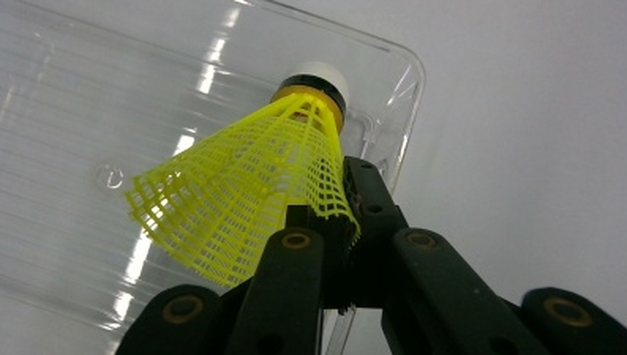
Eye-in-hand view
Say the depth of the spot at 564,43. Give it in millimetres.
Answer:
Looks like 200 mm.
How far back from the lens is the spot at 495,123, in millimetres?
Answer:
Roughly 195 mm.
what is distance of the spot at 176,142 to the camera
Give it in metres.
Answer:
The spot at 176,142 sits about 0.185 m away.
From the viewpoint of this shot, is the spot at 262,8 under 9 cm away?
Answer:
No.
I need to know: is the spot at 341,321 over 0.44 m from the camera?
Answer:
No.
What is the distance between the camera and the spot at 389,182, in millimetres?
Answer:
That's 190 mm.
